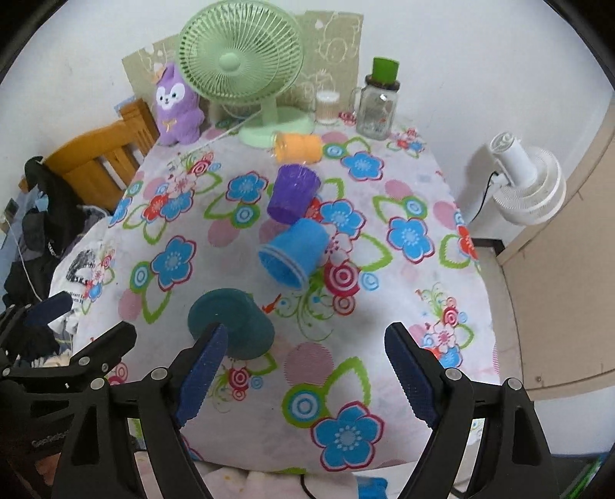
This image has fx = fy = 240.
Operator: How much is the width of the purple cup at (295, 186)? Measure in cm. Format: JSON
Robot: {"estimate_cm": 5.8}
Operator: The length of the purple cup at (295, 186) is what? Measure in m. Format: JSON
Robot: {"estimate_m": 0.089}
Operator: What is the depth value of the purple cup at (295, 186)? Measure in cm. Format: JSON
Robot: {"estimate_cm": 31.8}
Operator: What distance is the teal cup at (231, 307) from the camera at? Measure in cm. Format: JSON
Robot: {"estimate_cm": 19.1}
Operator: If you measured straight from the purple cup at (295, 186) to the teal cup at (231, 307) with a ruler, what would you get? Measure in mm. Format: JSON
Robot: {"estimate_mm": 198}
